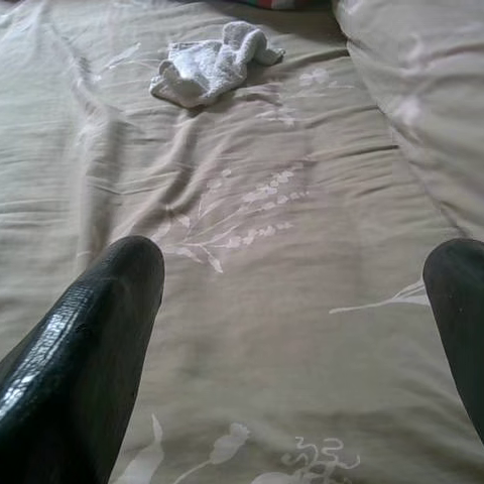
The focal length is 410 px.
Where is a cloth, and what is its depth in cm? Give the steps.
Position in the image: (204, 70)
Edge pixels: (157, 96), (259, 30)
Span in the image = √((259 − 157)² + (96 − 30)²) = 121 px
Actual span ≈ 17.8 cm
Depth = focal length × actual span / span in the image = 410 × 17.8 / 121 = 60.3 cm
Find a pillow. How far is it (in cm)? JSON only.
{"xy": [477, 83], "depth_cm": 33.7}
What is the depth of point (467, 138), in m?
0.354
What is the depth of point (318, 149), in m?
0.479
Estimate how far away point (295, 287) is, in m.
0.351
